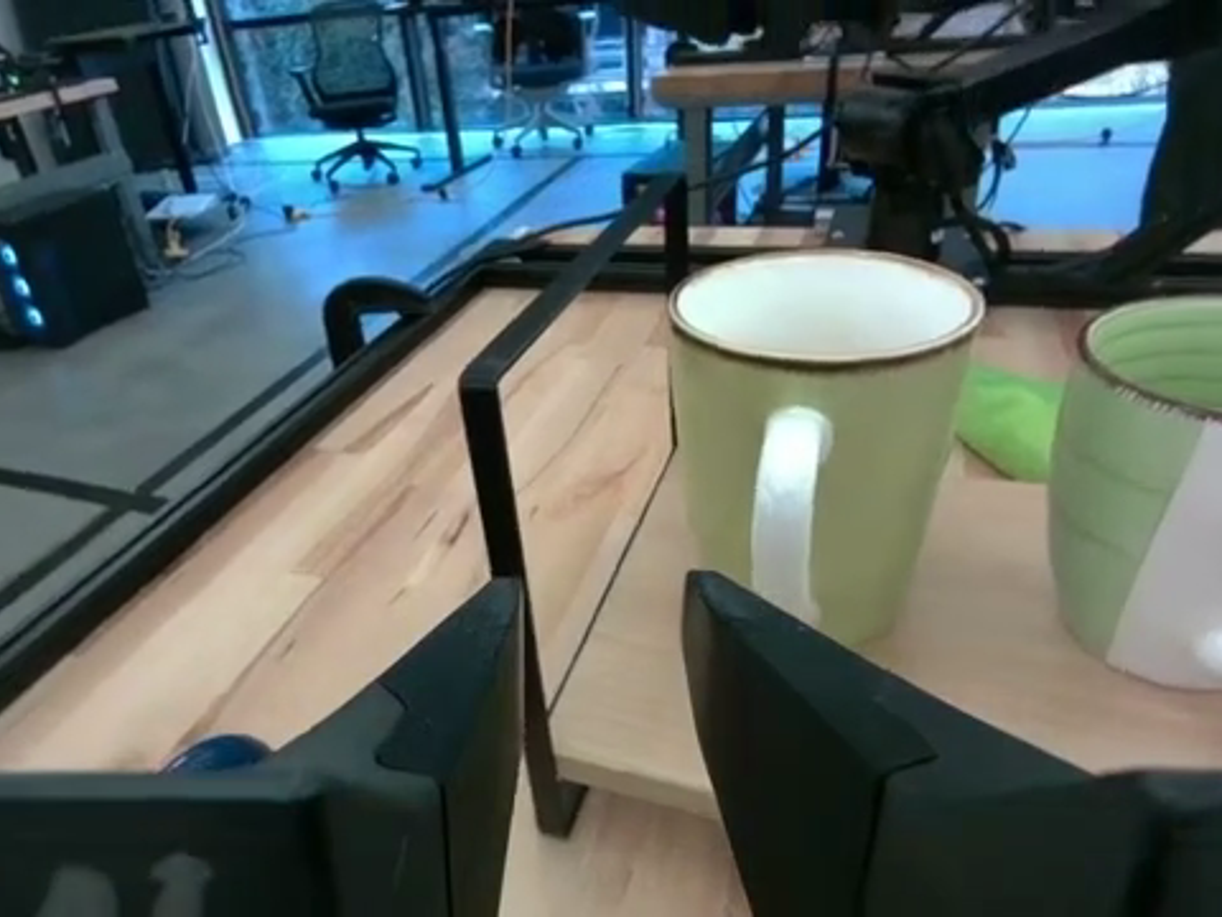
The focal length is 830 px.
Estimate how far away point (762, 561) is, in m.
0.224
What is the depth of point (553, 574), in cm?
41.8
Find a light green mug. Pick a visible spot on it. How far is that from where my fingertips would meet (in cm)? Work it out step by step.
Where the fingertips would meet: at (598, 611), depth: about 11.0 cm
Light green mug: at (1190, 454), depth: about 21.5 cm
Ahead = object depth - fingertip depth = 21.5 - 11.0 = 10.5 cm
Right of the fingertips: about 16.6 cm
Down from the fingertips: about -2.2 cm
Distance = sqrt(ahead^2 + right^2 + down^2) = sqrt(10.5^2 + 16.6^2 + (-2.2)^2) = 19.8 cm
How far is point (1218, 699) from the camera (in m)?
0.260
